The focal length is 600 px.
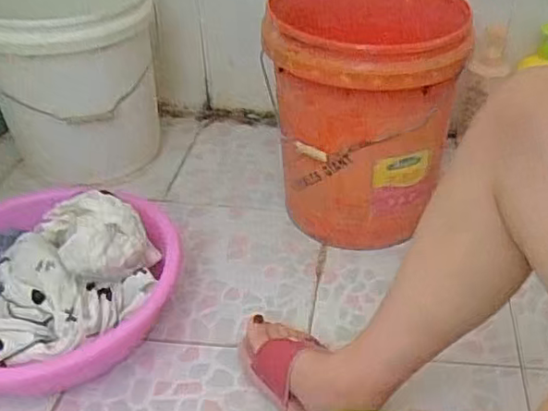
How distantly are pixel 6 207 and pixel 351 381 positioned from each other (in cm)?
54.0

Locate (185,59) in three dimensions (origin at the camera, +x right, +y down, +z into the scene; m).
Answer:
(-0.161, -0.275, 1.153)

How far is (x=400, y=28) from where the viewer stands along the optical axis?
0.98 meters

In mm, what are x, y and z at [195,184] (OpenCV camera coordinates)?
(-135, -39, 1107)

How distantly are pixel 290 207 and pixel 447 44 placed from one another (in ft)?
1.20

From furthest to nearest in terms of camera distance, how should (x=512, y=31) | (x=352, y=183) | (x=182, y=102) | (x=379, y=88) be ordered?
(x=182, y=102)
(x=512, y=31)
(x=352, y=183)
(x=379, y=88)

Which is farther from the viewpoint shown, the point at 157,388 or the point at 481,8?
the point at 481,8

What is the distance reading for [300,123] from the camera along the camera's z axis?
841 mm

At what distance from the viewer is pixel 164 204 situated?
1.05m

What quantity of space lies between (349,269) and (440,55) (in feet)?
1.19

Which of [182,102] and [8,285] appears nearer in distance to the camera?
[8,285]

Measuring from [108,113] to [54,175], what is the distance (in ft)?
0.57

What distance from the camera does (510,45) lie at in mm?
1049

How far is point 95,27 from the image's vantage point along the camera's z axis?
890mm

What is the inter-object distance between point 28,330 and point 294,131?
0.41m

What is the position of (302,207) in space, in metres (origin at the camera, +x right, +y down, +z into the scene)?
(0.048, 0.002, 0.961)

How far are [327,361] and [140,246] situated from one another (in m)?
0.29

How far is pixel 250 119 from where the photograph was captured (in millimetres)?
1274

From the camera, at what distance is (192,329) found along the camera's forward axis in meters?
0.86

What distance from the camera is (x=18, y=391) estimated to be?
74.6 centimetres

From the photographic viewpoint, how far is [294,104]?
2.698 feet

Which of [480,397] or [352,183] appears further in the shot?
[352,183]

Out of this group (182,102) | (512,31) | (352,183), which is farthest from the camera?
(182,102)
